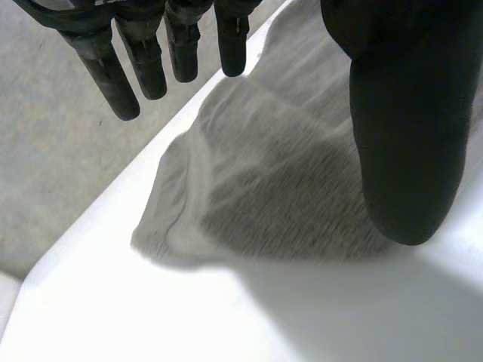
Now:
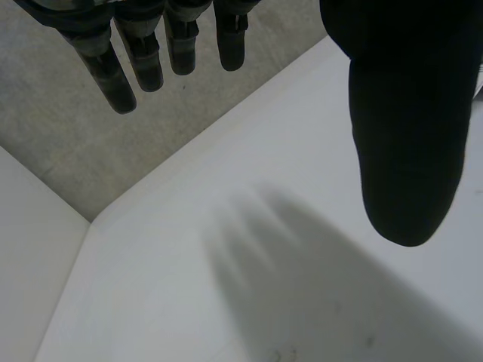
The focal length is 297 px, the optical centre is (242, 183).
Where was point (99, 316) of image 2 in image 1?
out of view
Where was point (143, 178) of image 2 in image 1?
[74, 223]
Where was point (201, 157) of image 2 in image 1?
[126, 195]
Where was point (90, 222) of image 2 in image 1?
[21, 281]
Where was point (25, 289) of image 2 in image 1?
out of view
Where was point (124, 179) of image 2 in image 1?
[53, 228]
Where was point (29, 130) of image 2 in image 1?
out of view
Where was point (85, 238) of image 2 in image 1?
[16, 302]
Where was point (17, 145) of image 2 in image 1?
out of view
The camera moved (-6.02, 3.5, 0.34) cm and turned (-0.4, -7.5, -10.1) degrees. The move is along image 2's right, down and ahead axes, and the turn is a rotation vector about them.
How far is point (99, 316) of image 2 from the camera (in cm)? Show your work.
In image 1: out of view, so can't triangulate
Estimated depth ≈ 32.0 cm
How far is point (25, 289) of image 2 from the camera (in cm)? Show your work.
In image 1: out of view, so can't triangulate
Estimated depth ≈ 39.3 cm
